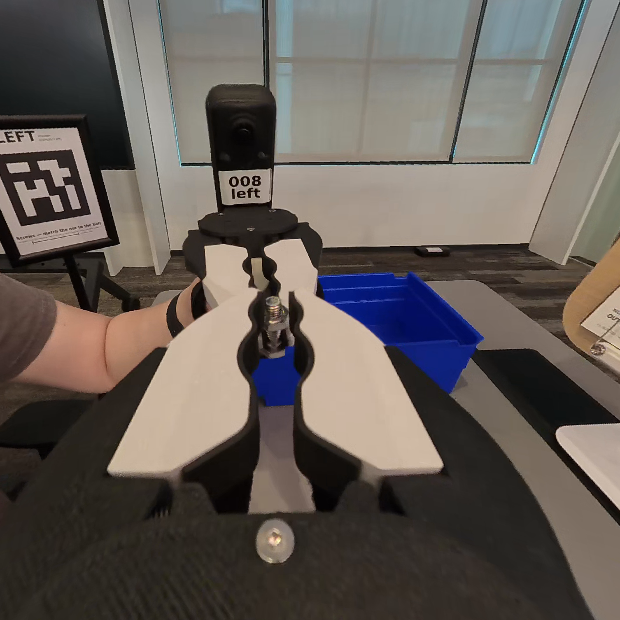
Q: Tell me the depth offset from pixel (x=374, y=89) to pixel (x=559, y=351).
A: about -2.01 m
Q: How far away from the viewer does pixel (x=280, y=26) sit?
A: about 2.32 m
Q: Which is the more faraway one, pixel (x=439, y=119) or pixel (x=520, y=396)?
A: pixel (x=439, y=119)
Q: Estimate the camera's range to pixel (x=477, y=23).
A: about 2.51 m
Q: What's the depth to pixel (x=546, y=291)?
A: about 2.56 m
